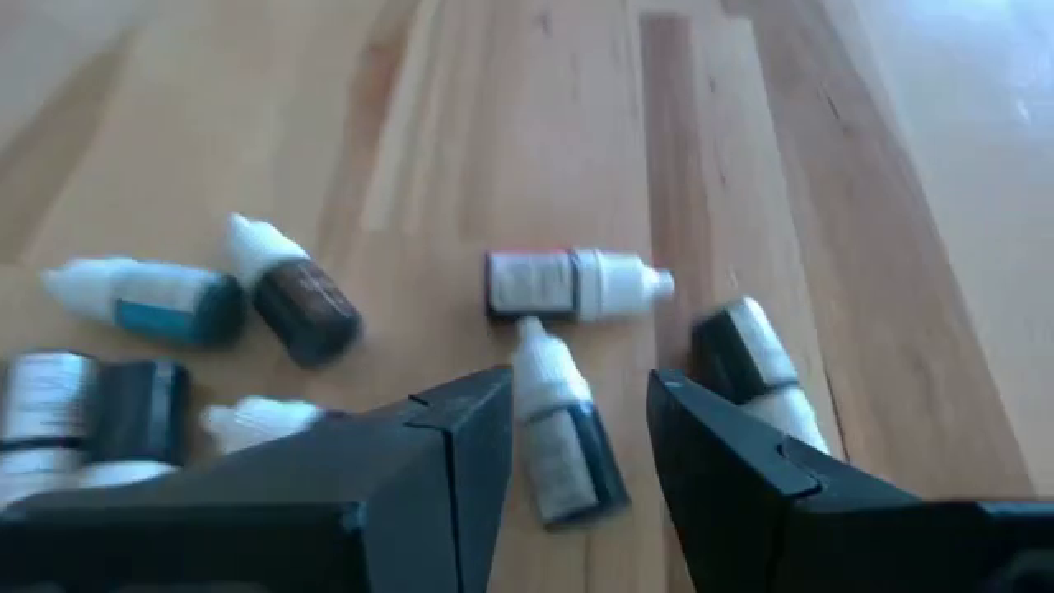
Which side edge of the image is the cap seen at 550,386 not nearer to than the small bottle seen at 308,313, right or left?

left

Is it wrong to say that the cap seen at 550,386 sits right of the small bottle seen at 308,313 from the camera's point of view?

no

